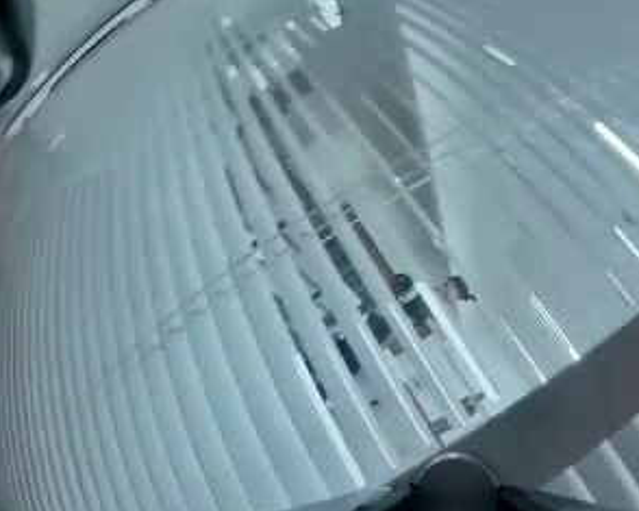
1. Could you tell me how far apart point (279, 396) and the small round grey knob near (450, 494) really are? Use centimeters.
Approximately 9.6 centimeters.
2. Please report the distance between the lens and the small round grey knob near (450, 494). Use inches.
Approximately 3.4 inches.
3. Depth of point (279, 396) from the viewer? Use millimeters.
About 159 millimeters from the camera.
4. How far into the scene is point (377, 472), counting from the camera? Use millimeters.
Its depth is about 121 millimeters.
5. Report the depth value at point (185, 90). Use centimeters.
Maybe 37.2 centimeters.
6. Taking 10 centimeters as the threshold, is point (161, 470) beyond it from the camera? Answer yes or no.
Yes
